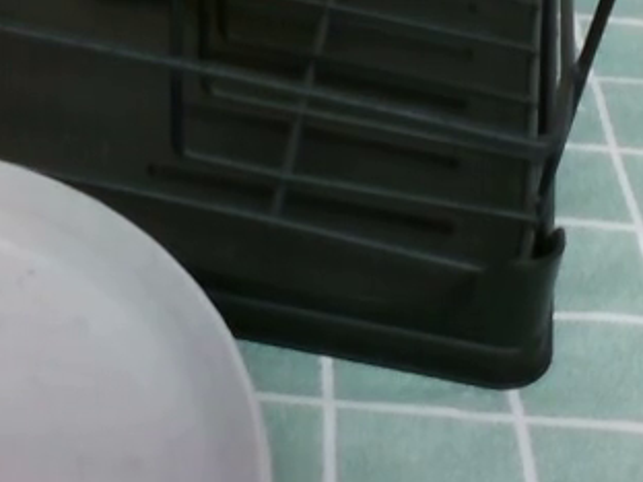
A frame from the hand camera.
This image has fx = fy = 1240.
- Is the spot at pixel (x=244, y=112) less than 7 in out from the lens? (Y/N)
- N
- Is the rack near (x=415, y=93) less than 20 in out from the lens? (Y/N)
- Y
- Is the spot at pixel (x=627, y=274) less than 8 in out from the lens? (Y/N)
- N
